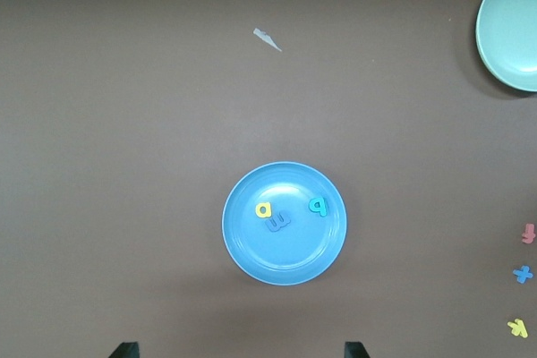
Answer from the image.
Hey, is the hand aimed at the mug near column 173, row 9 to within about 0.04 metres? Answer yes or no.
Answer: Not found
Camera-to-blue plate near column 285, row 259 range? Roughly is fine.
Answer: 0.57 metres
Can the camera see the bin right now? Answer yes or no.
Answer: No
